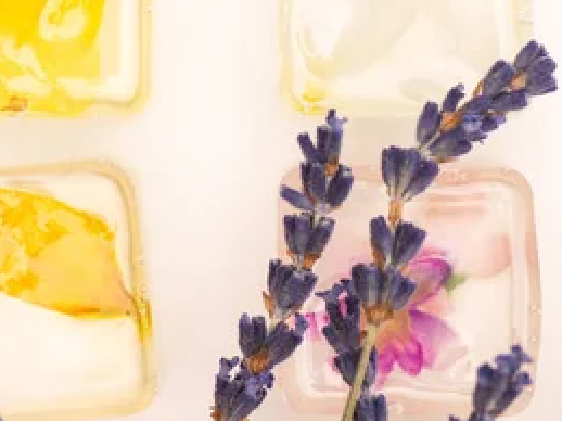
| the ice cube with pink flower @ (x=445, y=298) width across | 3 cm. |
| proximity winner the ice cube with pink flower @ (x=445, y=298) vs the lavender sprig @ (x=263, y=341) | The lavender sprig. |
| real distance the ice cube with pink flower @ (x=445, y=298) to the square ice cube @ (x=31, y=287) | 5 cm. |
